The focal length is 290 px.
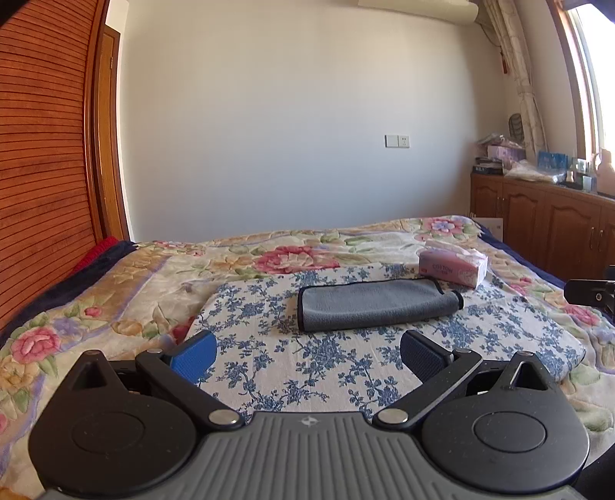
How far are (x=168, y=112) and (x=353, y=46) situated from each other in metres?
1.30

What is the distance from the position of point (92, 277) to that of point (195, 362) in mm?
795

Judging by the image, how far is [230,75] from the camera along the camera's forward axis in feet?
4.89

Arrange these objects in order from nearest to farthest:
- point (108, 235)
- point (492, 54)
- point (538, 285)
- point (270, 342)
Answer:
1. point (270, 342)
2. point (538, 285)
3. point (108, 235)
4. point (492, 54)

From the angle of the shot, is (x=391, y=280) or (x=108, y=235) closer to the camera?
(x=391, y=280)

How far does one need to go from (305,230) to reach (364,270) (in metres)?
0.49

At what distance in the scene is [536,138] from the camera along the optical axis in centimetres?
125.7

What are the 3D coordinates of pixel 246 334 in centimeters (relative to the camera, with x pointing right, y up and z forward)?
(-10.8, -11.5, 46.7)

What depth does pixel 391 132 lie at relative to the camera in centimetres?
168.3

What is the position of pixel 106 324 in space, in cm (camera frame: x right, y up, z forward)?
(-45.3, -12.9, 50.9)

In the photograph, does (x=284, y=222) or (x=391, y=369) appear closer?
(x=391, y=369)

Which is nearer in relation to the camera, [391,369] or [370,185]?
[391,369]

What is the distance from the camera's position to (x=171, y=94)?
4.907 ft

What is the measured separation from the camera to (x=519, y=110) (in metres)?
1.45

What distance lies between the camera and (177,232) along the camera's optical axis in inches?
72.43

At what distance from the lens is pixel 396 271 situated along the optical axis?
0.69 metres

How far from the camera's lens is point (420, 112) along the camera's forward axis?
1633mm

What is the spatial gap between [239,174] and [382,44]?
1.33 m

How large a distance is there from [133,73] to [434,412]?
232.9cm

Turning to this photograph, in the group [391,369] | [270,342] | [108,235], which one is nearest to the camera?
[391,369]

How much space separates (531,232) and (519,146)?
2.125 ft

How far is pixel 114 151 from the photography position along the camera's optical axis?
1.53 metres

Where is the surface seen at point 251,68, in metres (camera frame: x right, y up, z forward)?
(-0.378, 1.265, 1.484)
